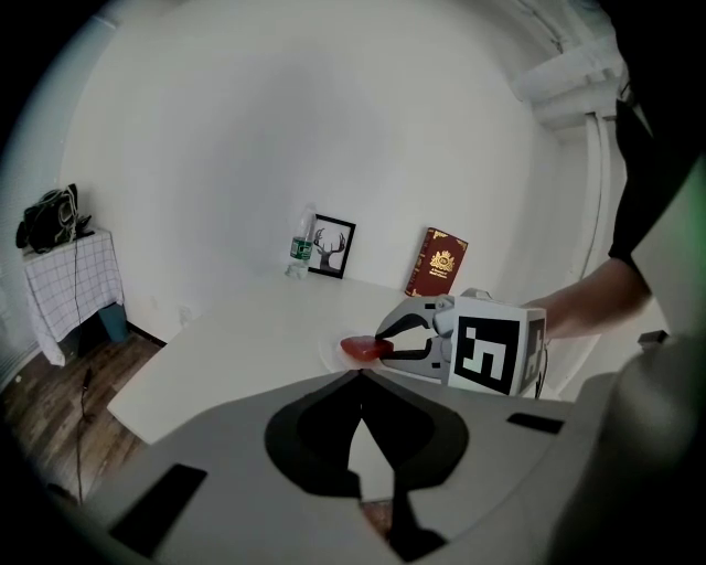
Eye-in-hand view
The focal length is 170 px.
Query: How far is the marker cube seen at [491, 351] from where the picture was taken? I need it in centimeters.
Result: Approx. 9.4 cm
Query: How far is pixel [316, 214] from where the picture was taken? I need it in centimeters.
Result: Approx. 53.4 cm
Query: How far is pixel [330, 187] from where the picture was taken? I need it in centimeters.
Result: Approx. 51.0 cm
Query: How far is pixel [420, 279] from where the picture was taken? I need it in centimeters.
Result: Approx. 60.1 cm
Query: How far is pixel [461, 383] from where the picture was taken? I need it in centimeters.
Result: Approx. 11.0 cm
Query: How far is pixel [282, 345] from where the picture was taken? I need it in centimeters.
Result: Approx. 23.7 cm
